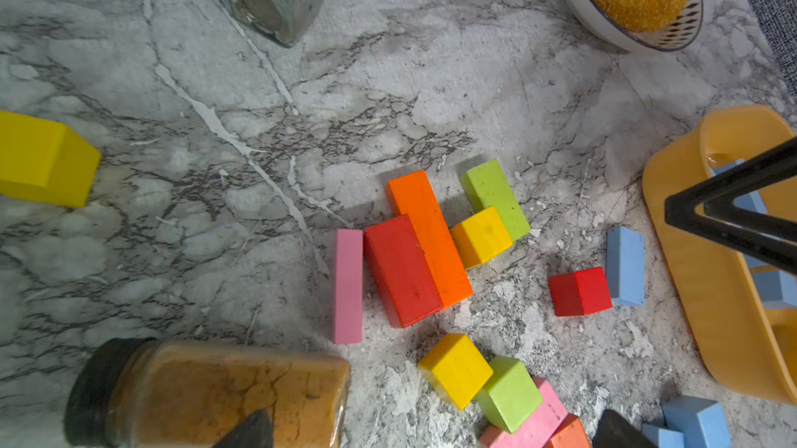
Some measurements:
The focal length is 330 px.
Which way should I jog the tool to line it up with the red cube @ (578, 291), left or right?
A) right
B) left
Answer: A
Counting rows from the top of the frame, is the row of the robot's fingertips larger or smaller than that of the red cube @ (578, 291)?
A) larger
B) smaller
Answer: A
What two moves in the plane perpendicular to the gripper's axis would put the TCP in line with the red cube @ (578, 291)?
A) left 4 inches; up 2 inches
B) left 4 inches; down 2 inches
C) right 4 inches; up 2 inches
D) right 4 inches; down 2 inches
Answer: D
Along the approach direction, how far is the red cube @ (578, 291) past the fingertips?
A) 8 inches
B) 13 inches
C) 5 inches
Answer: C
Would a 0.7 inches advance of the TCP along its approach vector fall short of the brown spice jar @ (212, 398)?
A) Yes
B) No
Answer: A
